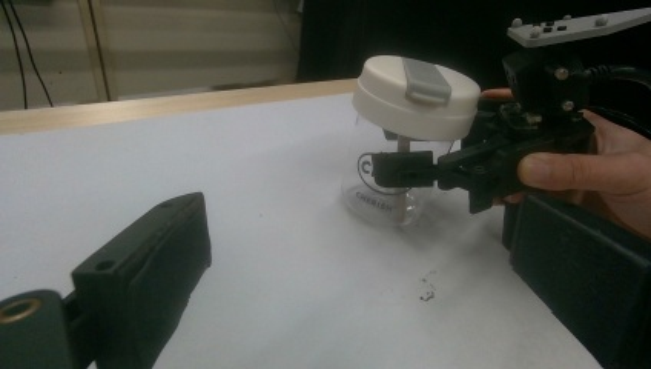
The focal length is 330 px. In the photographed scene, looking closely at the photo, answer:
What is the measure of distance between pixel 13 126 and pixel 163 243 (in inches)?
14.93

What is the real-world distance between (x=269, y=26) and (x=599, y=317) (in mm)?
1783

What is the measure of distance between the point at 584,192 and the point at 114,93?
62.45 inches

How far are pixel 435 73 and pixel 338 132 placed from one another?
0.188 meters

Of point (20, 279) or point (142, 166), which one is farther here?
point (142, 166)

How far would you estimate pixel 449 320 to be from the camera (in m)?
0.205

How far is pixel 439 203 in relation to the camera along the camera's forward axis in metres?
0.308

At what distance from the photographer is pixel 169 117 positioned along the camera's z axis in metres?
0.353

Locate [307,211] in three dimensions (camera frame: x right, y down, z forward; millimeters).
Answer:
(-14, 21, 267)

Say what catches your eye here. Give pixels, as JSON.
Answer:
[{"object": "clear cup", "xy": [383, 191]}]

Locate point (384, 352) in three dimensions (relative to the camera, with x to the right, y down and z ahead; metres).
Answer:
(0.032, 0.091, 0.180)

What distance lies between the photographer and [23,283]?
177mm

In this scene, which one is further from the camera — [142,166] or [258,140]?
[258,140]

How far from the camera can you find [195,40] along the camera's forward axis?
1.455 m

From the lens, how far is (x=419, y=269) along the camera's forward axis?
0.236 metres

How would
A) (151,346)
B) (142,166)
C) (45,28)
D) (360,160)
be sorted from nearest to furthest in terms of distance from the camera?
(151,346), (360,160), (142,166), (45,28)

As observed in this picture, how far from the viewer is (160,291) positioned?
0.224 feet

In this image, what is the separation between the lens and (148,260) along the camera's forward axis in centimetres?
6.5
